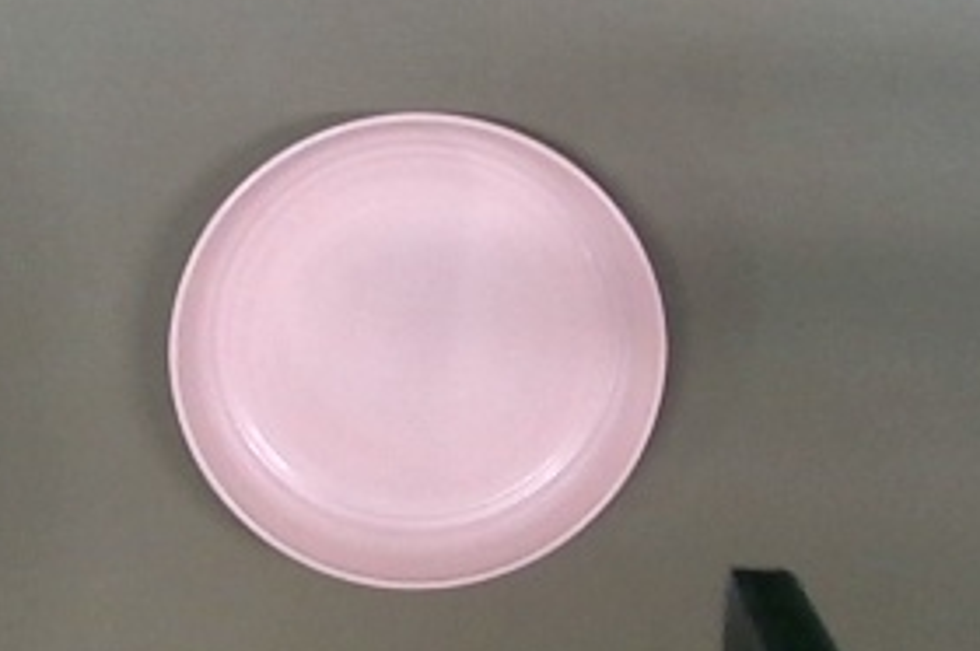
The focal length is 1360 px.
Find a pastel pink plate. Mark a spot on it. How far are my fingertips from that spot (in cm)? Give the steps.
Where the fingertips would meet: pixel (328, 640), depth ~ 16.4 cm
Pastel pink plate: pixel (418, 348), depth ~ 56.2 cm
Forward = object depth - fingertip depth = 56.2 - 16.4 = 39.8 cm
Right of the fingertips ~ 1.2 cm
Down from the fingertips ~ 2.9 cm
Total distance = sqrt(forward**2 + right**2 + down**2) = sqrt(39.8**2 + 1.2**2 + 2.9**2) = 39.9 cm
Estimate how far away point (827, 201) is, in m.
0.564
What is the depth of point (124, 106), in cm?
54.8
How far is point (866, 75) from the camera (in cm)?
55.6
